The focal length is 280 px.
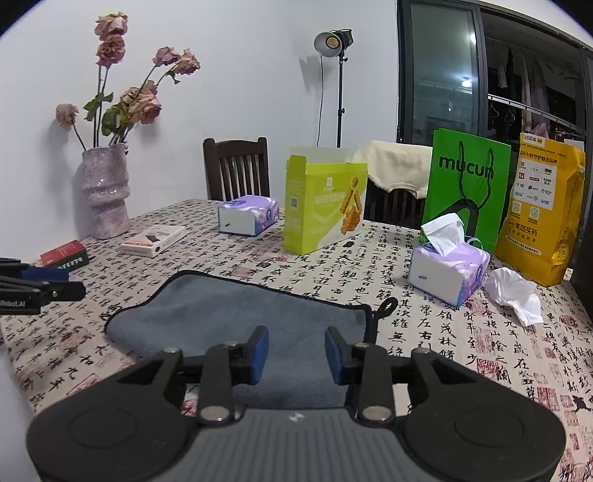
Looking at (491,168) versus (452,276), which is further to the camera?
(491,168)

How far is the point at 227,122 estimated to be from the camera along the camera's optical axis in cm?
106.6

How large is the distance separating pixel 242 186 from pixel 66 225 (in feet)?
2.659

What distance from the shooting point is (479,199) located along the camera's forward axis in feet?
1.546

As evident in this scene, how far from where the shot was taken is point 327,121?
5.515 feet

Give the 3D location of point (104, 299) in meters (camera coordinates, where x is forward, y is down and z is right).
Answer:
(0.353, 0.051, -0.304)

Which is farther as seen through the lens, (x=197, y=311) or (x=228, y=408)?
(x=197, y=311)

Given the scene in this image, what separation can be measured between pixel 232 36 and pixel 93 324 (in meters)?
1.267

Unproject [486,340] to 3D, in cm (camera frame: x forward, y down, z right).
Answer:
(28.8, 9.6, 24.6)

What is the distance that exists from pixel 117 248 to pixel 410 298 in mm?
610

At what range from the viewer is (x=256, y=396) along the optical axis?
0.674 ft

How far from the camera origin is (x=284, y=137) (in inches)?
59.64

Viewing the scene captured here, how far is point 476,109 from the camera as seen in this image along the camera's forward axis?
4.753 ft

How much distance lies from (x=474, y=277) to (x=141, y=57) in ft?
3.455

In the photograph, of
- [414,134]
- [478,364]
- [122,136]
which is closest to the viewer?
[478,364]

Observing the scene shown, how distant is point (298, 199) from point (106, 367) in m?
0.397

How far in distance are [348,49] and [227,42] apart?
44.07 inches

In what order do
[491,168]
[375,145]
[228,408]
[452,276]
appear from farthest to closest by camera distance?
[375,145] > [491,168] > [452,276] > [228,408]

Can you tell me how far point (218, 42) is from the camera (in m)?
0.839

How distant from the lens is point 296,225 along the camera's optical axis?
50.4 centimetres

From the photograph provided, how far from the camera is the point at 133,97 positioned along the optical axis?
1.642 ft

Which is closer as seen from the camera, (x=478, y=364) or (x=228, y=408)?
(x=228, y=408)

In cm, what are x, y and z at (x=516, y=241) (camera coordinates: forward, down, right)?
(46.9, -5.7, 48.7)
